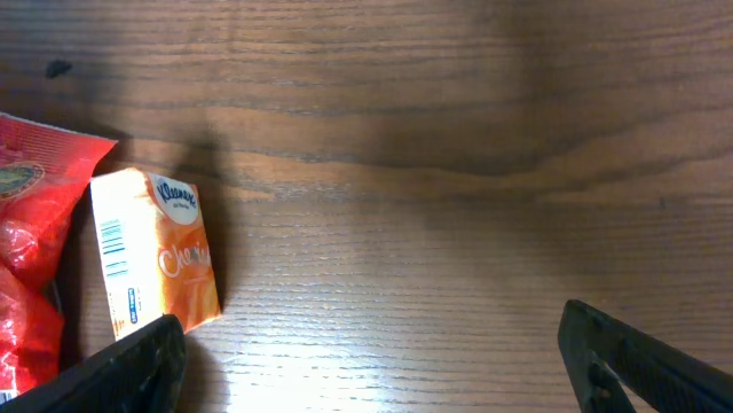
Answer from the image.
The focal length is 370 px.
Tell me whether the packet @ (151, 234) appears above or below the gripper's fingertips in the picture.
In the picture, the packet @ (151, 234) is above the gripper's fingertips.
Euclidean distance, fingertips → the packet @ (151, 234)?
I'd put it at 4.3 inches.
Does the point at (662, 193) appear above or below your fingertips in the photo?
The point at (662, 193) appears above the fingertips in the photo.
